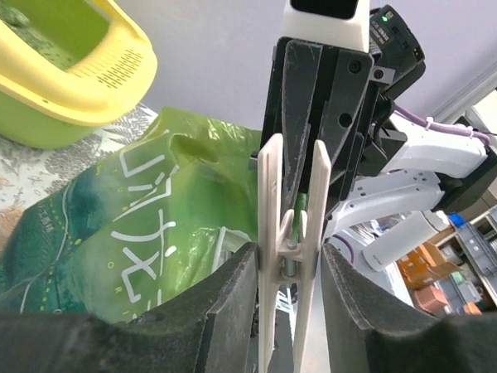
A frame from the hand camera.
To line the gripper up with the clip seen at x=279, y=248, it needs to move 0.4 cm left.
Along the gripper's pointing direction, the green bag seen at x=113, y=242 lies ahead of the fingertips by 3.0 cm.
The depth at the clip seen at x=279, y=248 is 15.0 cm.
